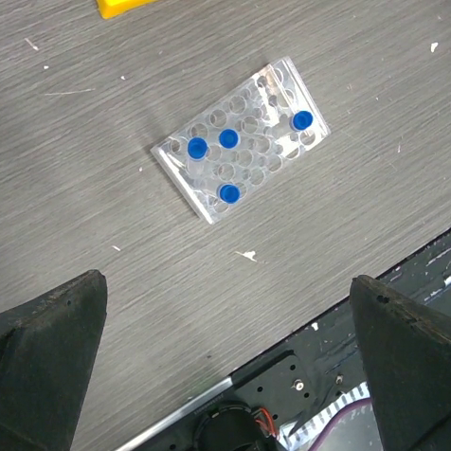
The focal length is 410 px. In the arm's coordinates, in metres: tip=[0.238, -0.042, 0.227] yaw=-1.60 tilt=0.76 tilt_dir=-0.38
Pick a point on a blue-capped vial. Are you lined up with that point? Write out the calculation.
Blue-capped vial: pixel (229, 137)
Where the gripper would land if lowered straight down: (154, 210)
Gap right in the picture ≈ 0.043 m
Gap up in the picture ≈ 0.057 m
Picture right, in the arm's axes = (cos(yaw), sin(yaw)) = (cos(-1.60), sin(-1.60)) = (-0.029, -1.000)
Picture up, in the arm's axes = (-sin(yaw), cos(yaw)) = (1.000, -0.029)
Move = gap right × picture right + gap up × picture up = 0.043 × (-0.029, -1.000) + 0.057 × (1.000, -0.029) = (0.056, -0.045) m
New position = tip + move = (0.238, -0.042) + (0.056, -0.045) = (0.294, -0.087) m
Length of the move = √(0.056² + (-0.045)²) = 0.072 m
Lined up (within 0.02 m)? 0.072 ≥ 0.02, so no
